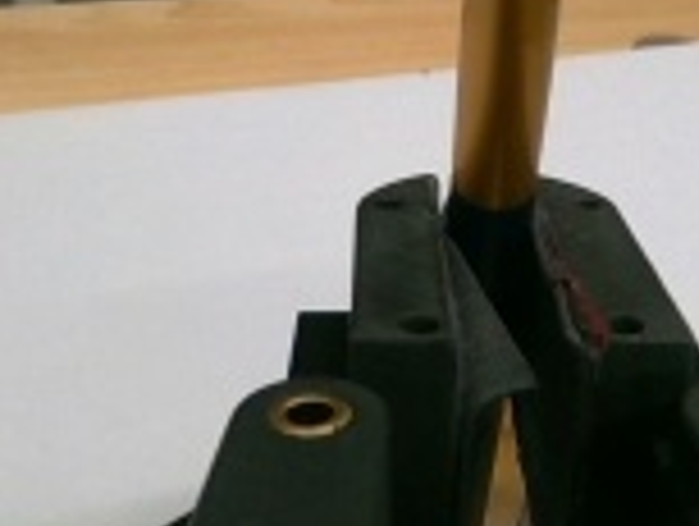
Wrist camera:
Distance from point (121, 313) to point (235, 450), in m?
~0.199 m
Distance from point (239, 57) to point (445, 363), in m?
~0.327 m
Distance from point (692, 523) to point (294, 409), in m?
~0.030 m
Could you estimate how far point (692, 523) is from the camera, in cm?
The depth is 7.1 cm.
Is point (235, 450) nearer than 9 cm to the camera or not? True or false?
True
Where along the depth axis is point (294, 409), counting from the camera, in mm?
Close to 73 mm.
